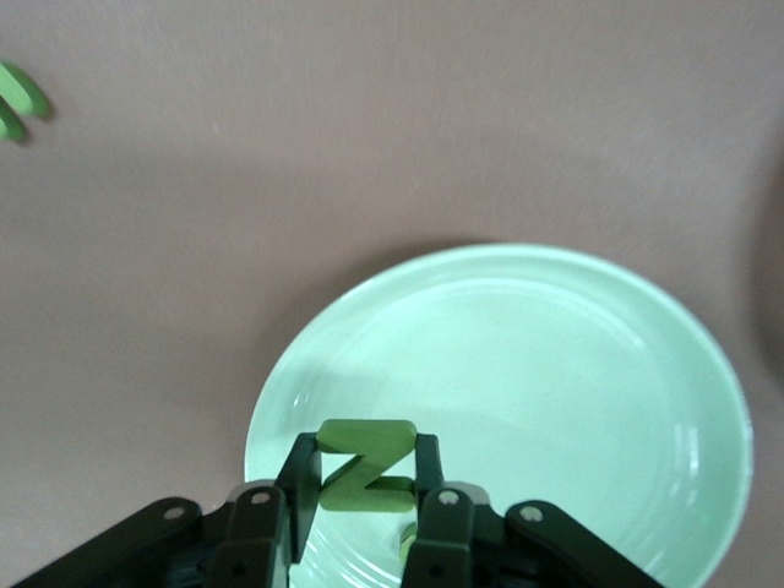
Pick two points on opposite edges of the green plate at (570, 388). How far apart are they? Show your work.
True span ≈ 17.8 cm
Opposite edges: (298, 337), (751, 453)
Apparent span = sqrt((751 - 298)^2 + (453 - 337)^2) = 468 px
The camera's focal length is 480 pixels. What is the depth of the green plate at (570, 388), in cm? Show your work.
Distance = focal length * true span / apparent span = 480 * 17.8 / 468 = 18.3 cm
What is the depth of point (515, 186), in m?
0.185
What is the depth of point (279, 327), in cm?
20.2
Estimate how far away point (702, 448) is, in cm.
19.3
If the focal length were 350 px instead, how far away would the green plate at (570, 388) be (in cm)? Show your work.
Distance = focal length * true span / apparent span = 350 * 17.8 / 468 = 13.3 cm
